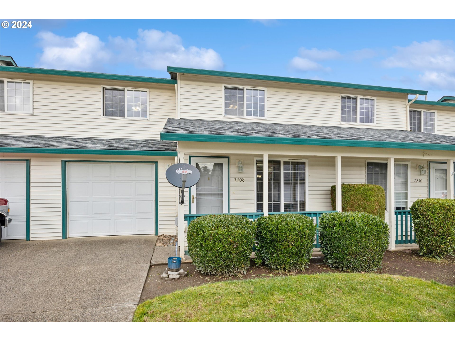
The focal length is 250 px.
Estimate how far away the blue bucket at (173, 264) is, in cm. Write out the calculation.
Opposite edges: (167, 263), (181, 263)
Real size ≈ 23.8 cm
Size in pixels = 181 − 167 = 14 px
Depth = focal length × real size ÷ size in pixels = 250 × 23.8 ÷ 14 = 425.0 cm
